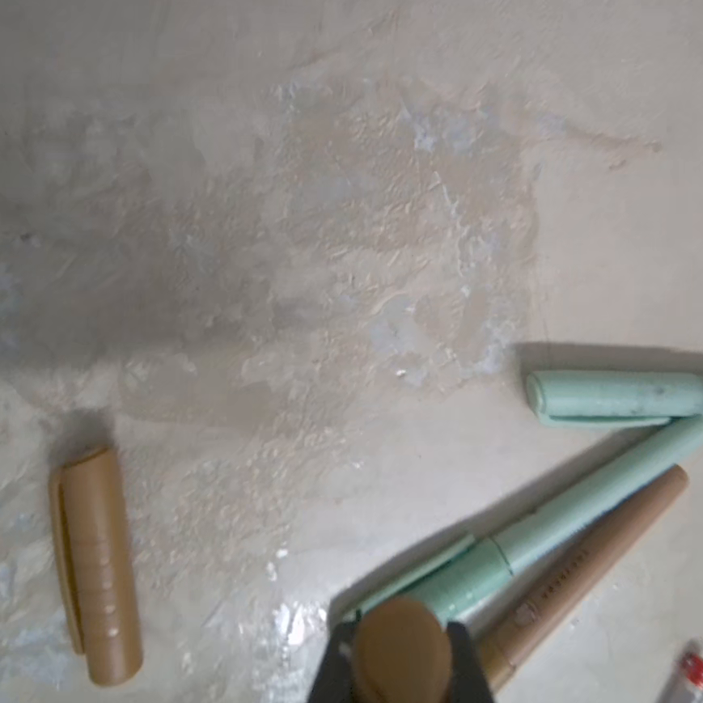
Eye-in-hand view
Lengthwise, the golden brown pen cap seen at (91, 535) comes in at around 5.7 cm.
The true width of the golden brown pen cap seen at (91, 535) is 1.9 cm.
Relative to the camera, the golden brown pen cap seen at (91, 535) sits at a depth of 13.3 cm.
